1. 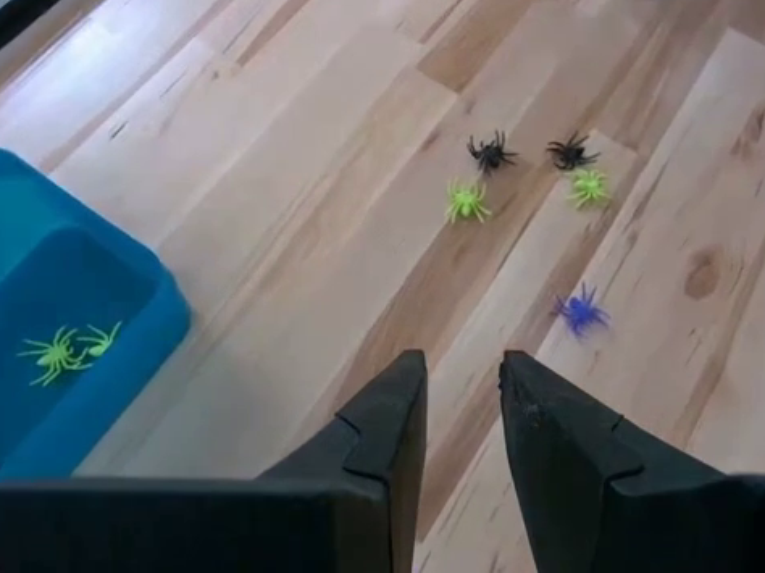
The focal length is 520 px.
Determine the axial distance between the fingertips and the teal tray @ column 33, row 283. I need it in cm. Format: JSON {"value_cm": 18.7}
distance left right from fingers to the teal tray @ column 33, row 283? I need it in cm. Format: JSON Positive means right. {"right_cm": -23.7}
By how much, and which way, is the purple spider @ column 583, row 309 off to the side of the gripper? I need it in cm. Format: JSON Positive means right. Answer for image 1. {"right_cm": 8.7}
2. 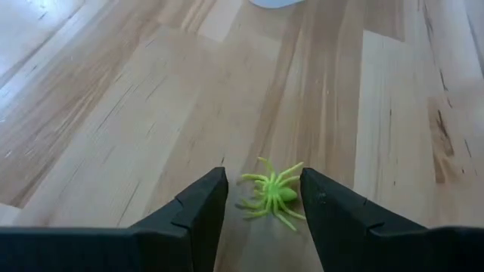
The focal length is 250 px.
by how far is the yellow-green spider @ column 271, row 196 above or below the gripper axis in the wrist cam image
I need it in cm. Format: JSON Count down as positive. {"down_cm": 0.8}
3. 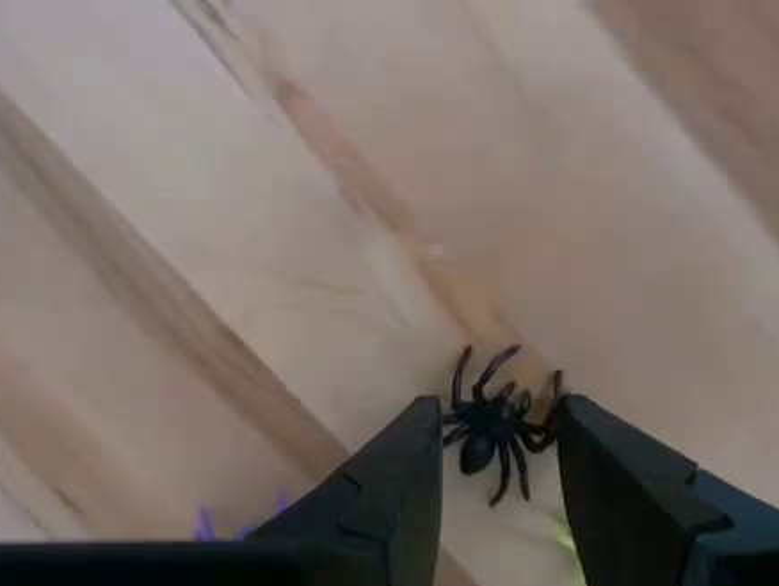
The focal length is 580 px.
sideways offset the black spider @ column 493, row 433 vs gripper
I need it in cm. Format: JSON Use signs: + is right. {"right_cm": -0.3}
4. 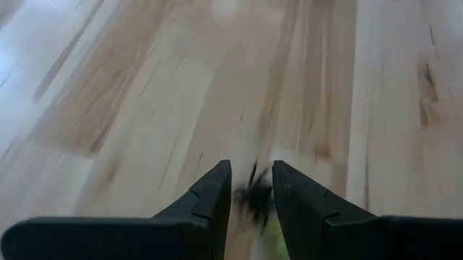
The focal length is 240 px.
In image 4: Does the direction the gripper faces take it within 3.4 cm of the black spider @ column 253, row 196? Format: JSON {"value": true}
